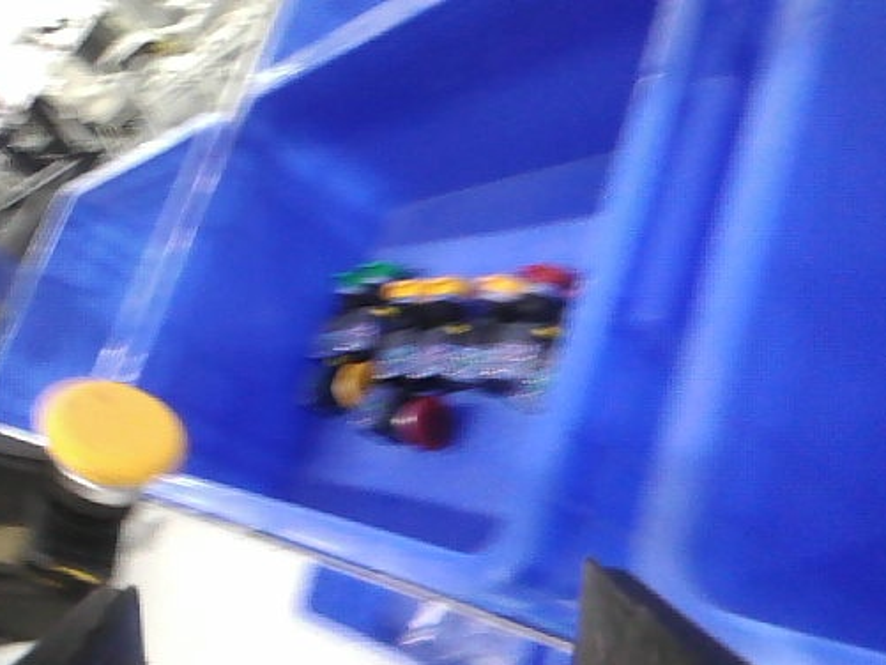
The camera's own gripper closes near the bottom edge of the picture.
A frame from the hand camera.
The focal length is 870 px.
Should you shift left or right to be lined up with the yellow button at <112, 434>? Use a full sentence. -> From the hand's current position, the yellow button at <112, 434> is to the left.
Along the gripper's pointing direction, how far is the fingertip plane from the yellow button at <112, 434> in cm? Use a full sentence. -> The approach-axis offset between the TCP and the yellow button at <112, 434> is 11.9 centimetres.
